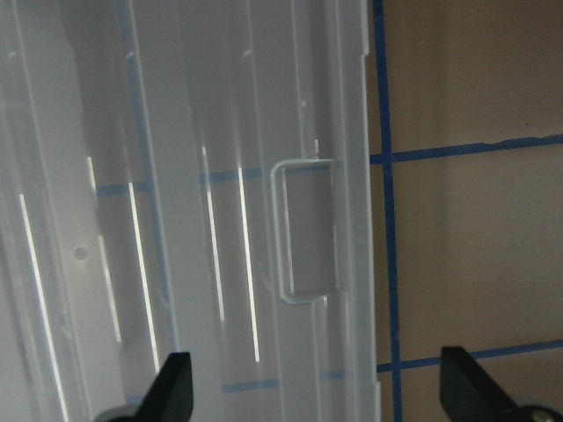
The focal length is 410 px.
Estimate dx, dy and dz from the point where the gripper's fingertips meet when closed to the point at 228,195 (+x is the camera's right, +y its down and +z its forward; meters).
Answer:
(-0.069, -0.074, 0.262)

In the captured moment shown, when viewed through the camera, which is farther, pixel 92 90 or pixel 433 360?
pixel 433 360

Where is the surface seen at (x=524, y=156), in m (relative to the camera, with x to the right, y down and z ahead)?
(0.254, -0.058, 0.430)

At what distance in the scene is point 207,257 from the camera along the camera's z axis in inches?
17.05

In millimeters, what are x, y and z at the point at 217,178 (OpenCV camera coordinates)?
(-67, -34, 418)

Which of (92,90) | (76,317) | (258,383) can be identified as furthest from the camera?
(258,383)

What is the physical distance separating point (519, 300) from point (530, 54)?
0.27 meters

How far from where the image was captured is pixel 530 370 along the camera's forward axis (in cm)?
48.2

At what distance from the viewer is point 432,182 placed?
43.1cm

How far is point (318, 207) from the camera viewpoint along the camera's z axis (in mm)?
429

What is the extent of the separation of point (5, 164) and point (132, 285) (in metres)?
0.17

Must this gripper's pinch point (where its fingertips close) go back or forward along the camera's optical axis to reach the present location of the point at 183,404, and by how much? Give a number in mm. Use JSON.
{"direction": "back", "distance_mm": 26}

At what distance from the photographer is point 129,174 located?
0.41 metres

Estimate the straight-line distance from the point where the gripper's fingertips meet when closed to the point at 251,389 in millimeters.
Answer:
343

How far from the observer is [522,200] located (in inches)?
17.31

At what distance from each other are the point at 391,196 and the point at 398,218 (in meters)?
0.03

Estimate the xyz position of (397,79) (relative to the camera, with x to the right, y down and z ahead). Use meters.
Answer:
(0.114, -0.131, 0.409)

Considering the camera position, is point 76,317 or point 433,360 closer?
point 76,317

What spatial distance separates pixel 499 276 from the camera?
1.495 feet

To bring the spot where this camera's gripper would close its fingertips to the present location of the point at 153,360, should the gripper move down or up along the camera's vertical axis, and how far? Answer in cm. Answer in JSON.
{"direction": "down", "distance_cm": 10.7}

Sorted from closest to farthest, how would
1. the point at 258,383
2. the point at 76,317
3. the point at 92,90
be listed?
the point at 92,90, the point at 76,317, the point at 258,383

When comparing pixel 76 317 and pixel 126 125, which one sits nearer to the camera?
pixel 126 125

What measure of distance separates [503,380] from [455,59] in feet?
1.22

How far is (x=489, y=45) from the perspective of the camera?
40.6 cm

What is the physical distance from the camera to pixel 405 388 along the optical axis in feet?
1.57

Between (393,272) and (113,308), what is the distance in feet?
1.00

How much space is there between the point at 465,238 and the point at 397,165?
0.371ft
